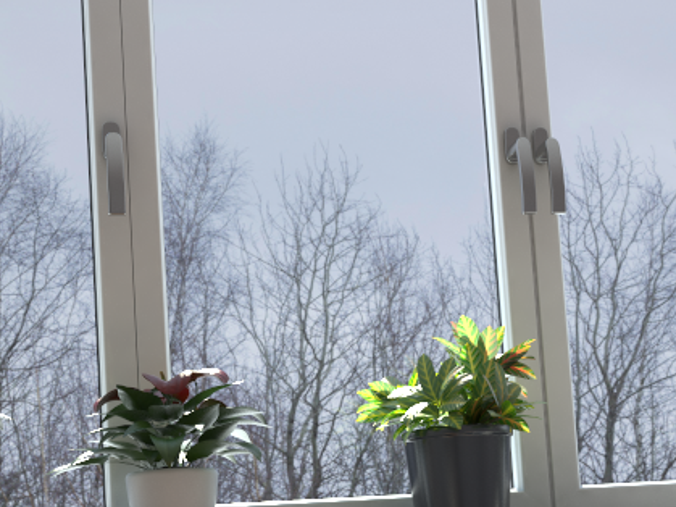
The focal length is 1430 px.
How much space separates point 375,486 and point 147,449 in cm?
52

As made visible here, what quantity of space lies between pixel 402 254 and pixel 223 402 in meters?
0.49

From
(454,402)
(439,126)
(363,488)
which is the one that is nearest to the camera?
(454,402)

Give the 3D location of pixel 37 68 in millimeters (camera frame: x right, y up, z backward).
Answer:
(-541, 329, -2674)

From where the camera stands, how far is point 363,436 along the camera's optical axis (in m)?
2.63

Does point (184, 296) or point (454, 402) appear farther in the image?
point (184, 296)

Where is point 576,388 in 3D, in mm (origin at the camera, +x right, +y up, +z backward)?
(461, -259, -2738)

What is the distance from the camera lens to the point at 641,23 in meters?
2.95

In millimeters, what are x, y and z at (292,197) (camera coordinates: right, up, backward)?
(-84, 102, -2714)

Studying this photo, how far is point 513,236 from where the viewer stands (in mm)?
2743

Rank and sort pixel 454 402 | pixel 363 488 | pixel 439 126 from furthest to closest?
pixel 439 126
pixel 363 488
pixel 454 402

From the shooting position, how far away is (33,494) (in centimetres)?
249

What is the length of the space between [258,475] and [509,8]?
103 centimetres

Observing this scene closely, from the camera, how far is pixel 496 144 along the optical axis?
2.78m

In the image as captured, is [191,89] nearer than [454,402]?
No

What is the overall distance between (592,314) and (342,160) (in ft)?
1.86

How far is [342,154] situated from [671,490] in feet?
2.94

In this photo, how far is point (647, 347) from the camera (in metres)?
2.79

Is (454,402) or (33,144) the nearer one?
(454,402)

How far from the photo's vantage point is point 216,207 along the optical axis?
2.68m

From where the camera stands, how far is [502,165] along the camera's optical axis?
9.09 feet

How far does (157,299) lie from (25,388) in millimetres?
279

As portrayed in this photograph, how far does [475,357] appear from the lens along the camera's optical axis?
8.14ft
